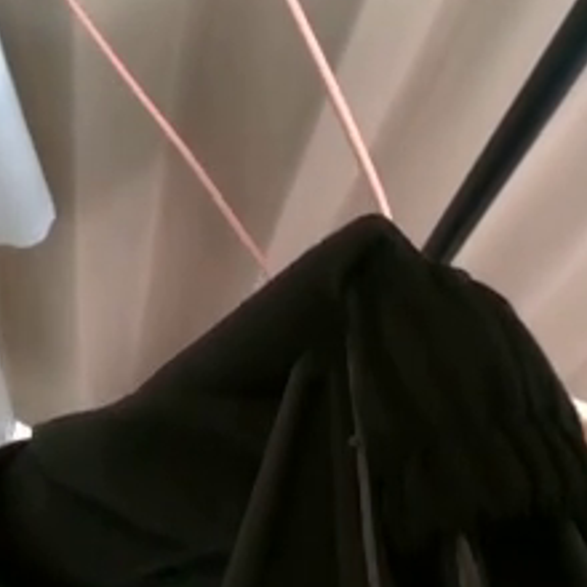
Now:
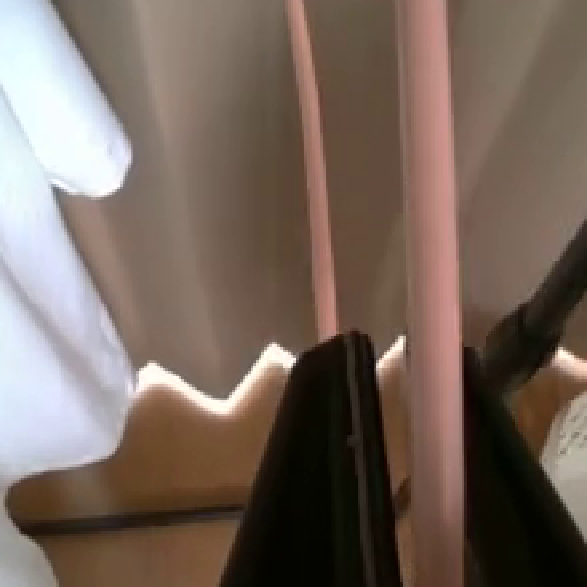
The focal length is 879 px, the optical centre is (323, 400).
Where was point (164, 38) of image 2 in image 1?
[89, 124]
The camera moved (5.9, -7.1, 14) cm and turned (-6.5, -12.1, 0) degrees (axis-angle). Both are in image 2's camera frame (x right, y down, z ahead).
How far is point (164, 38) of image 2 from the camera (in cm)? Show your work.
Same point in image 1: (89, 124)
Lens distortion: small
Without the rotation = (89, 124) rotated by (6.5, 12.1, 0) degrees = (274, 21)
Disparity in x = 274 - 164 = 110 px
Pixels from centre = 274 - 323 = -49 px
Depth = (focal length * move right - pixels from centre * move ahead) / disparity = (879 * 5.9 - (-49) * 14) / 110 = (5186.1 - (-686)) / 110 = 5872.1 / 110 = 53.4 cm
